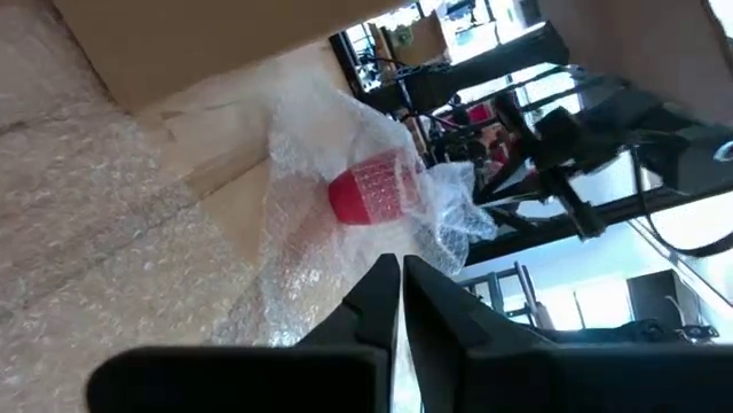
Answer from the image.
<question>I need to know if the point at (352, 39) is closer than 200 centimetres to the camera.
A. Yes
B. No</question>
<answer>A. Yes</answer>
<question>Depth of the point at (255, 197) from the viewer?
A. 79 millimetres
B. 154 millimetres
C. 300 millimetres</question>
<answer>C. 300 millimetres</answer>
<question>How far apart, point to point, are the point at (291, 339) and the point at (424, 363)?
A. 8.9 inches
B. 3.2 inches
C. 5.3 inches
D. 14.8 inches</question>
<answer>A. 8.9 inches</answer>
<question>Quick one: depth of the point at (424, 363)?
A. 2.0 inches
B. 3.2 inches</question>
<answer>B. 3.2 inches</answer>
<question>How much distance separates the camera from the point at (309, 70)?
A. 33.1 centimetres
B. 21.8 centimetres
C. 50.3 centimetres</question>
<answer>C. 50.3 centimetres</answer>
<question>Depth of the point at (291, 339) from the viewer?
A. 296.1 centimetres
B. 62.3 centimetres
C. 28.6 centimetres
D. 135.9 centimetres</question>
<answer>C. 28.6 centimetres</answer>
